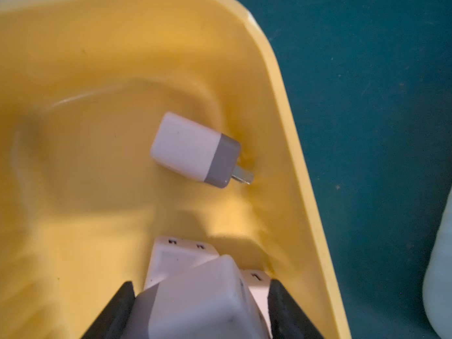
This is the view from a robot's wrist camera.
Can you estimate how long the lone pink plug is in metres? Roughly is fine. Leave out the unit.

0.07

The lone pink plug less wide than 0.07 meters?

yes

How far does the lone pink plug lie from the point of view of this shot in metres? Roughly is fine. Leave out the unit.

0.12

